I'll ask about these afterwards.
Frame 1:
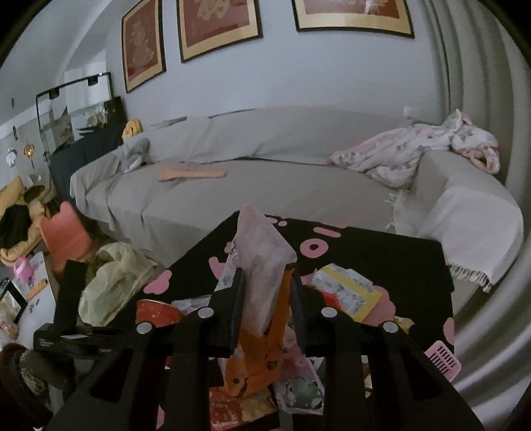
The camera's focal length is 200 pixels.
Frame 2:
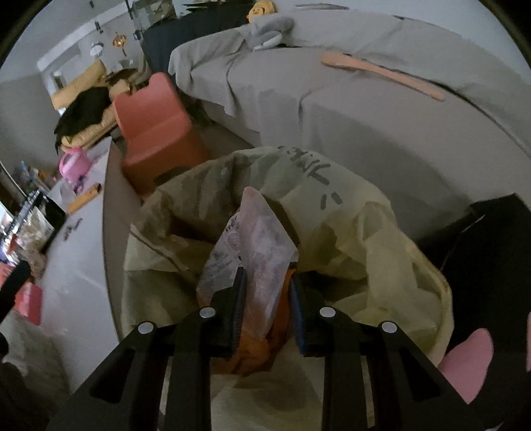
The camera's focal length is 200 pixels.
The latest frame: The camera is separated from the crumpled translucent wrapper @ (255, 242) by 12.5 cm.
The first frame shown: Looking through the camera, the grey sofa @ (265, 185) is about 77.6 cm away.
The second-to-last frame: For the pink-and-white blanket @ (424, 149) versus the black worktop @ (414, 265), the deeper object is the pink-and-white blanket.
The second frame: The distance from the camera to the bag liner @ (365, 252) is 11.3 cm.
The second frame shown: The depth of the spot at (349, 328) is 6.6 cm.
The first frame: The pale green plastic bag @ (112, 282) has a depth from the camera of 33.4 cm.
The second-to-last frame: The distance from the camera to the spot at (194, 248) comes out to 45.6 cm.
